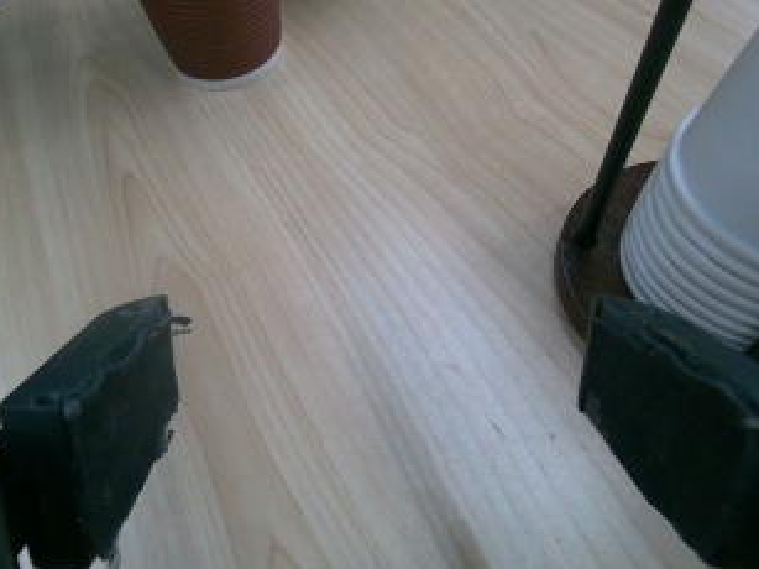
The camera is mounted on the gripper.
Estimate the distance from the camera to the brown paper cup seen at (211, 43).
0.270 meters or so.

